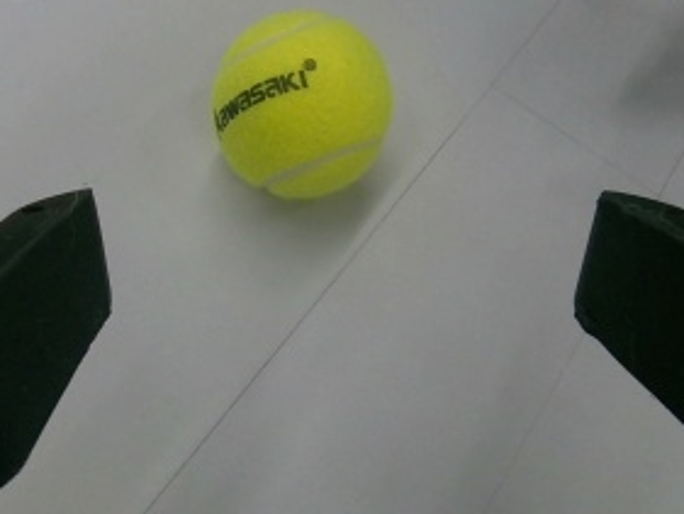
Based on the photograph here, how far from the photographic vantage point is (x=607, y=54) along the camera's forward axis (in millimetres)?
286

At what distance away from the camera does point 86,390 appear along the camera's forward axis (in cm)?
17.8

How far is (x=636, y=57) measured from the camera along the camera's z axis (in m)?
0.288

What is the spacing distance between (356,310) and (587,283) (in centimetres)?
12.1

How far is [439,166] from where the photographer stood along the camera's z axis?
0.789ft

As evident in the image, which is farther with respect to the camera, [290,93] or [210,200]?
[210,200]

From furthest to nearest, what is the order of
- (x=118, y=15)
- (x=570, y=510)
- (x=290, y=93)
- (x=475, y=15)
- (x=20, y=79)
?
(x=475, y=15)
(x=118, y=15)
(x=20, y=79)
(x=570, y=510)
(x=290, y=93)

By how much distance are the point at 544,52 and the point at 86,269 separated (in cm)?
26.6

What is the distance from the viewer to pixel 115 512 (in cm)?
16.6

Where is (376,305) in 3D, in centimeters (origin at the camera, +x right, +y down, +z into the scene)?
(1.3, 1.9, 21.0)

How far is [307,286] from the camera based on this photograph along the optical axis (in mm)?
208

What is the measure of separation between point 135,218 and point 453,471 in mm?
154

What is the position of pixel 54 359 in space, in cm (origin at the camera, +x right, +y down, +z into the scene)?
(-4.3, 1.5, 7.6)

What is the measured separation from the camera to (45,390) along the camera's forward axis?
73 mm

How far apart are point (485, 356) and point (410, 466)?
0.052m

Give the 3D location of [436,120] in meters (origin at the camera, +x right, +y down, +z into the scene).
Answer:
(0.044, -0.064, 0.250)

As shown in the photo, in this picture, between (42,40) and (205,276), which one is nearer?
(205,276)

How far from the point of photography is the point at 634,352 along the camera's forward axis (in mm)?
85

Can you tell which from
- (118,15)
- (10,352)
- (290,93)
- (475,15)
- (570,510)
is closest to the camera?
(10,352)

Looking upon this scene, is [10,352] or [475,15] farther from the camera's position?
[475,15]

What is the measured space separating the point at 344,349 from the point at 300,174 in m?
0.068

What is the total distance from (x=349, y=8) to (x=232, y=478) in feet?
0.737

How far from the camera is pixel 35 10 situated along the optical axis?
0.236 m
